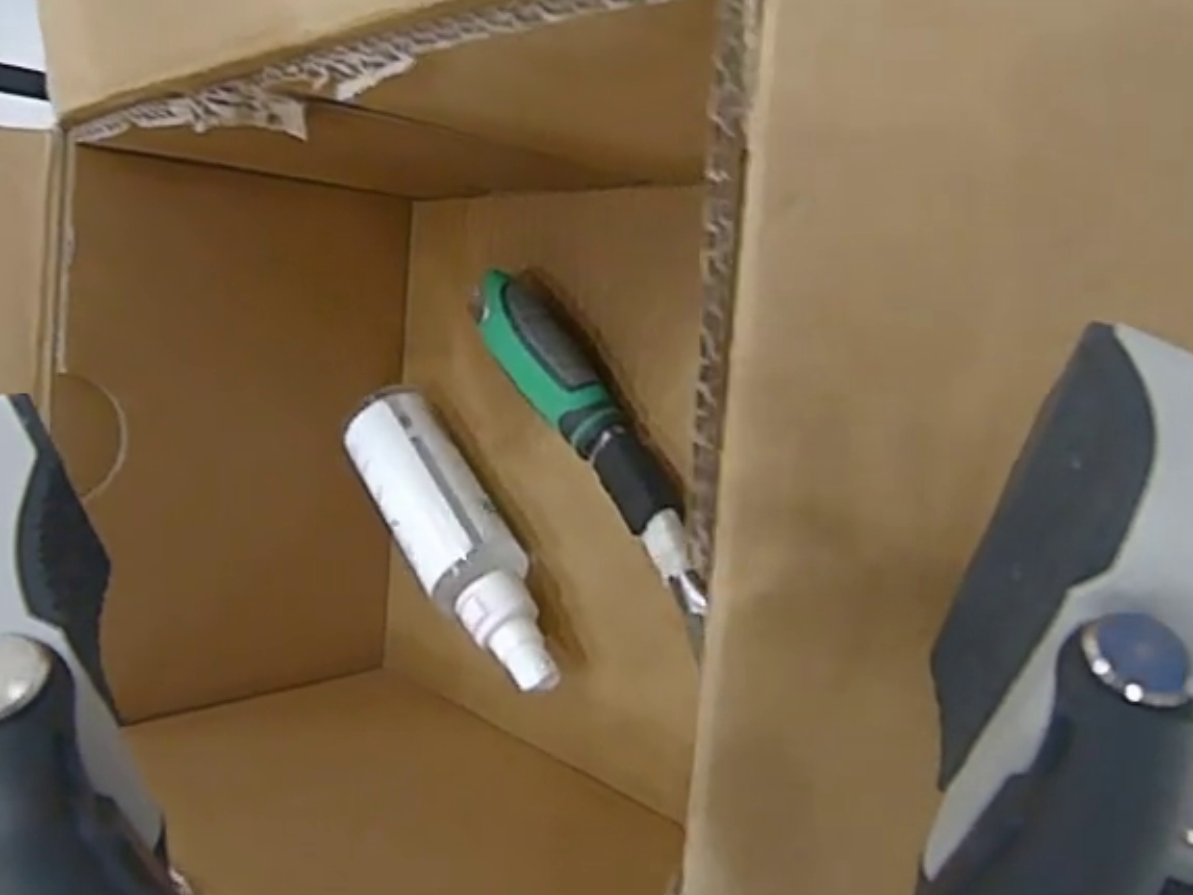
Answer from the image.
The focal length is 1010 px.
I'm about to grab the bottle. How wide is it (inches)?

about 1.5 in

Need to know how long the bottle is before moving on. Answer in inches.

about 5.2 in

